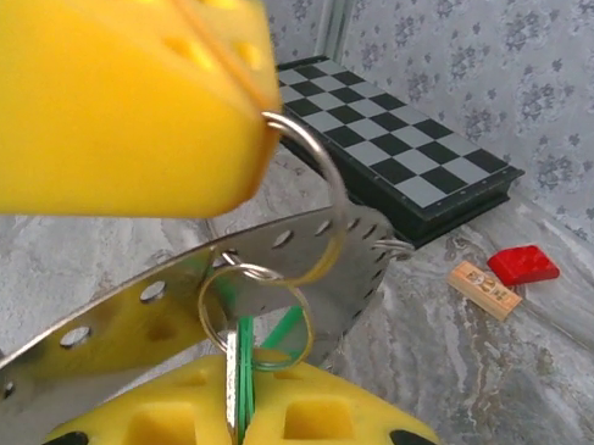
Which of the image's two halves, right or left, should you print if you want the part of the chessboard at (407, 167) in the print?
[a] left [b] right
b
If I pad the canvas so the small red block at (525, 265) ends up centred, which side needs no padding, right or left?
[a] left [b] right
a
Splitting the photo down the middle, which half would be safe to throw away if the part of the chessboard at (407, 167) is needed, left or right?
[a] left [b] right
a
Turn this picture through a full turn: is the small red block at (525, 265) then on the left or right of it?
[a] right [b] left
a
